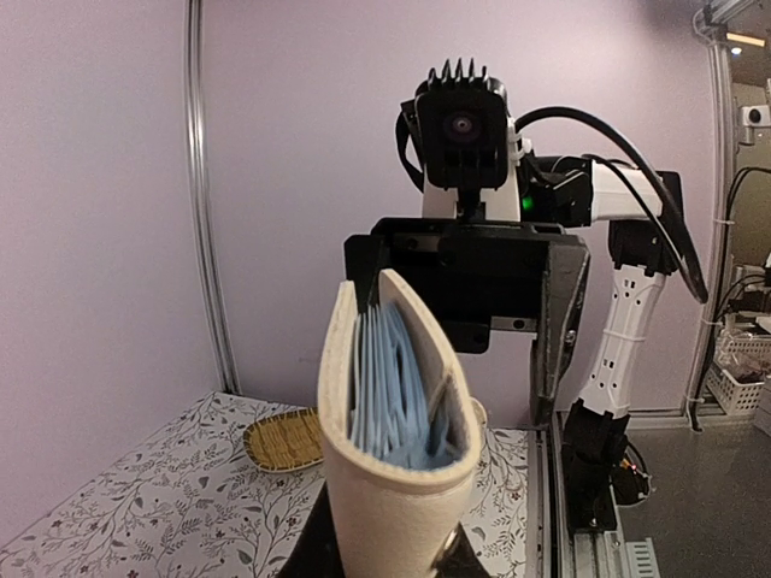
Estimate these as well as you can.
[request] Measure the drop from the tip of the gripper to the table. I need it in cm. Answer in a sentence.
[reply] I'd estimate 37.1 cm.
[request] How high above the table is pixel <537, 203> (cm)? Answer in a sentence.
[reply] It's 42.5 cm up.
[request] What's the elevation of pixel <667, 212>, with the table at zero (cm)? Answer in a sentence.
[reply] Its height is 40.8 cm.
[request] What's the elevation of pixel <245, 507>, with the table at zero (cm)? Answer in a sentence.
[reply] Its height is 0.0 cm.
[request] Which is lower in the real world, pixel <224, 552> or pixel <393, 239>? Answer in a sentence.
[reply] Pixel <224, 552> is lower.
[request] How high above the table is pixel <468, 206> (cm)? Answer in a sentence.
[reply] Its height is 42.7 cm.
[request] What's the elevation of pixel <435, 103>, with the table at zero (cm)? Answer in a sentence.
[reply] Its height is 47.4 cm.
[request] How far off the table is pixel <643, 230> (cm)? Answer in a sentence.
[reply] Its height is 38.3 cm.
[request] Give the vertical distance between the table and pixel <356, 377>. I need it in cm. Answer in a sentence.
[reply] Its height is 41.2 cm.
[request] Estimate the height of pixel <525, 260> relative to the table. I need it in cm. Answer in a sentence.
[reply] It's 40.6 cm up.
